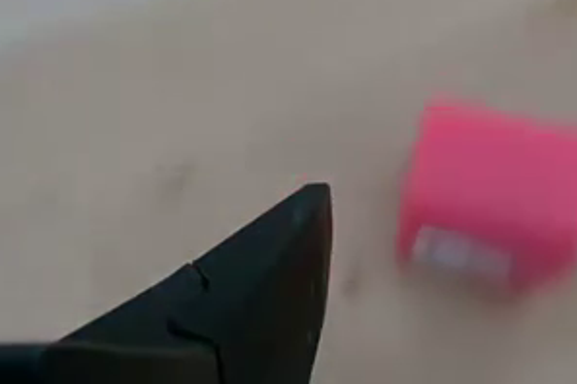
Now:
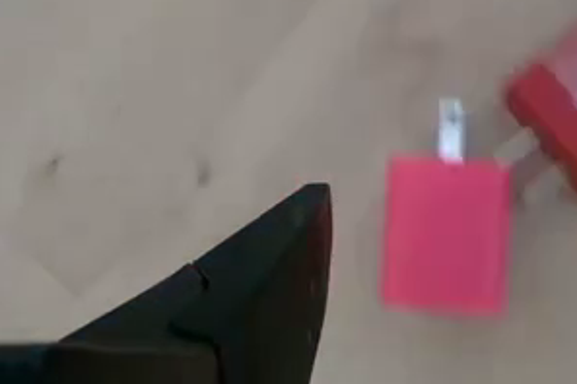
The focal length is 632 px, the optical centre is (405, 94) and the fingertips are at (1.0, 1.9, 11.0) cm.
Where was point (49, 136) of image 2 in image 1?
[191, 152]
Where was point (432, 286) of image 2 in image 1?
out of view
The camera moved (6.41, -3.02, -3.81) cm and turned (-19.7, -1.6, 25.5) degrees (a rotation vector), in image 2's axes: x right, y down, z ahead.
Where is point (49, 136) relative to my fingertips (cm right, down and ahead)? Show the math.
In image 1: (191, 152)
Lens distortion: small
With the camera's turn undone = (191, 152) rotated by (19.7, 1.6, -25.5) degrees = (207, 23)
Shift in x = 207 − 49 = 158 px
Pixels from centre = 207 − 405 = -198 px
Depth = (focal length × move right − pixels from centre × move ahead) ÷ shift = (632 × 6.41 − (-198) × (-3.81)) ÷ 158 = (4051.12 − 754.38) ÷ 158 = 3296.74 ÷ 158 = 20.9 cm
Right of the camera = (x − centre x) × depth ÷ focal length = (49 − 405) × 20.9 ÷ 632 = -11.8 cm
Down from the camera = (y − centre y) × depth ÷ focal length = (136 − 94) × 20.9 ÷ 632 = 1.4 cm
From the fingertips = (right, down, depth) − fingertips = (-11.8, 1.4, 20.9) − (1.0, 1.9, 11.0) = (-12.8, -0.5, 9.9) cm
Would closing now pinch that exact spot? no
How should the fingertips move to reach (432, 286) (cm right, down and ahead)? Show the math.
In image 1: out of view, so can't triangulate
Estimated depth ≈ 16.1 cm
Right of the camera = (x − centre x) × depth ÷ focal length = (432 − 405) × 16.1 ÷ 632 = 0.7 cm
Down from the camera = (y − centre y) × depth ÷ focal length = (286 − 94) × 16.1 ÷ 632 = 4.9 cm
From the fingertips = (right, down, depth) − fingertips = (0.7, 4.9, 16.1) − (1.0, 1.9, 11.0) = (-0.3, 3.0, 5.1) cm
Would closing now pinch that exact spot? no
